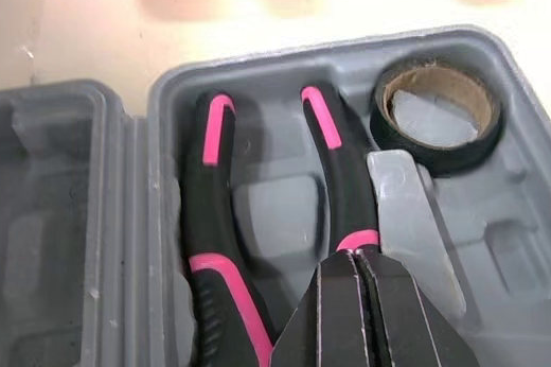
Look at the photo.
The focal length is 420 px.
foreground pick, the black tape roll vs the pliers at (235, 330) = pliers
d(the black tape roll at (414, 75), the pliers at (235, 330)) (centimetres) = 10
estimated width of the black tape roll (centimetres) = 4
